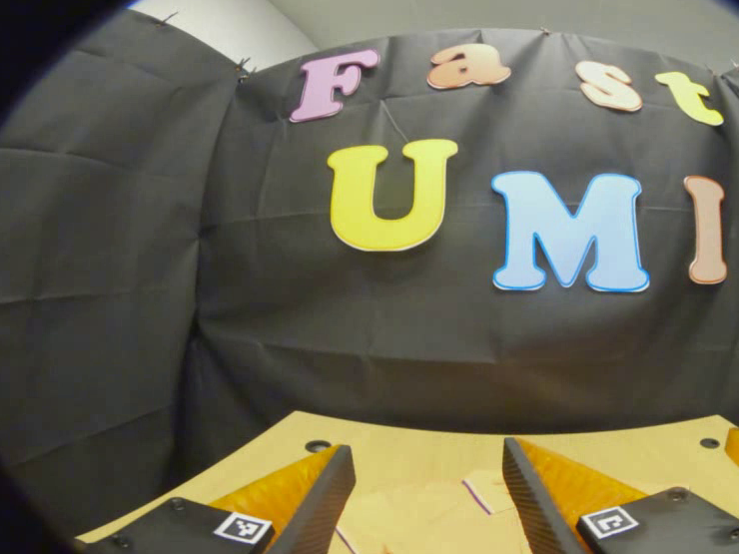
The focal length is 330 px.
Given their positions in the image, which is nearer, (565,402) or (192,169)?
(565,402)

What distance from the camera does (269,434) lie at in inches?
28.03

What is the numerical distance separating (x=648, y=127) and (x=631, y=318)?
583 mm

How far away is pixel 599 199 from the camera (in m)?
0.595

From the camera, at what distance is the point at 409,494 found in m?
0.453

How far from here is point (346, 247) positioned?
830 millimetres

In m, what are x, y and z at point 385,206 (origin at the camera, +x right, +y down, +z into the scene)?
(0.037, -0.203, 0.787)

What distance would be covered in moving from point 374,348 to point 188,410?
0.797 meters

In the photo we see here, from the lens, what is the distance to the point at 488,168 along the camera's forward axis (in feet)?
2.358

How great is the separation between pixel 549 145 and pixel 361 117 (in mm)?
527

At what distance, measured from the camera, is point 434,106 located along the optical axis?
76.5cm

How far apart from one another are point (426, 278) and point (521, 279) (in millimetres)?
230

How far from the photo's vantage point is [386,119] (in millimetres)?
799

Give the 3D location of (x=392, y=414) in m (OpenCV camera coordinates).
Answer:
(0.052, 0.418, 0.782)

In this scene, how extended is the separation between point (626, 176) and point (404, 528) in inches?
37.98

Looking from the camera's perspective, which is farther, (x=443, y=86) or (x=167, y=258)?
(x=167, y=258)

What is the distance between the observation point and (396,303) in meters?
0.790

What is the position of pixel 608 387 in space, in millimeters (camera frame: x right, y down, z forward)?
(588, 310, 585)

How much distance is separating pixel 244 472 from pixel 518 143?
1.088 meters

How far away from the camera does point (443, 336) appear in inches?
29.47

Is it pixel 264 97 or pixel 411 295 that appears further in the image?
pixel 264 97
